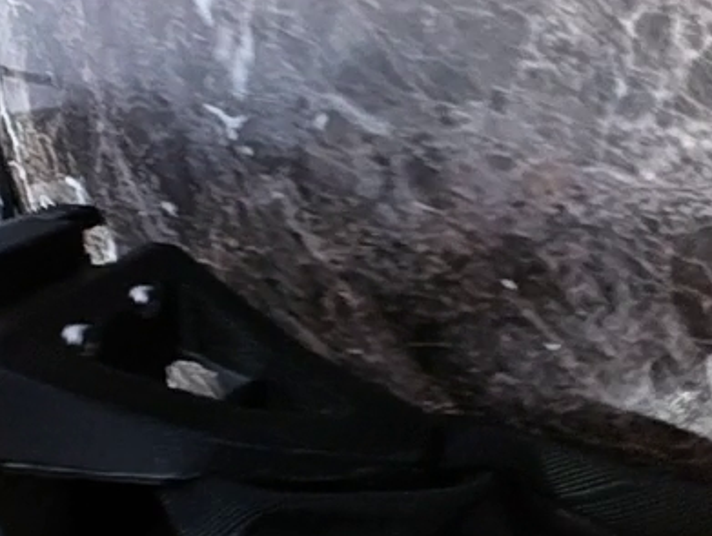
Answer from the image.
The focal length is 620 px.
Relative to the camera, is point (59, 380) farther off than point (261, 82)?
(a) Yes
(b) No
b
Work out how far point (669, 276) is from the camera's viewpoint.
(a) 13.1 cm
(b) 23.1 cm
(c) 4.2 cm
(d) 7.5 cm
d
What's nearer the camera in this picture, point (394, 485) or point (312, 126)?
(a) point (312, 126)
(b) point (394, 485)
b
Q: distance between point (95, 163) and point (261, 82)?
(a) 6.9 cm
(b) 12.6 cm
b
I want to know how far point (95, 163) is from the camera.
(a) 22.9 cm
(b) 11.4 cm
(c) 16.1 cm
(d) 8.0 cm
a
distance camera point (212, 31)
(a) 58.3 cm
(b) 14.5 cm
(c) 29.1 cm
(d) 7.2 cm
b
